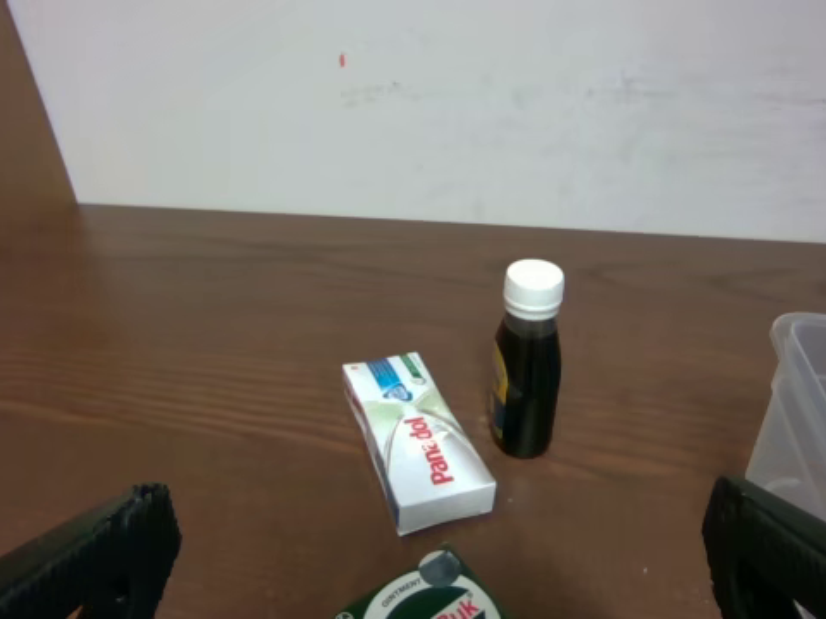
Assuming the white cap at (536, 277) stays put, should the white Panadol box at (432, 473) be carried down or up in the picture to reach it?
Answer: Up.
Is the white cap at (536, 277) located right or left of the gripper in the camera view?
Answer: Right.
